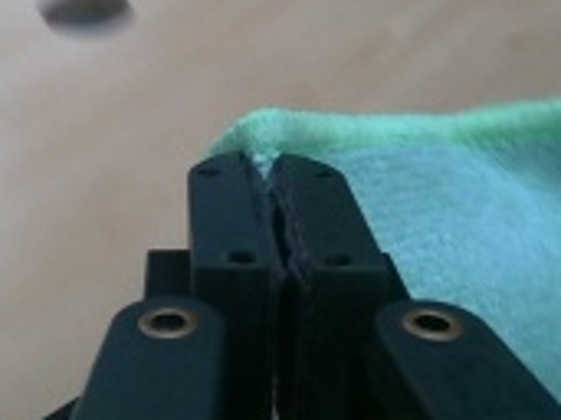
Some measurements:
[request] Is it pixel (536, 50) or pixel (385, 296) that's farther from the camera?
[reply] Pixel (536, 50).
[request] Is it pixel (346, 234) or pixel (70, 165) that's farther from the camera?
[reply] Pixel (70, 165).
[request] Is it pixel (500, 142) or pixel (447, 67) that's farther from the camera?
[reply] Pixel (447, 67).
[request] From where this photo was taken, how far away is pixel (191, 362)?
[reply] 7 centimeters.
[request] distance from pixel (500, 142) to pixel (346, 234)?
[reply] 5 centimeters.
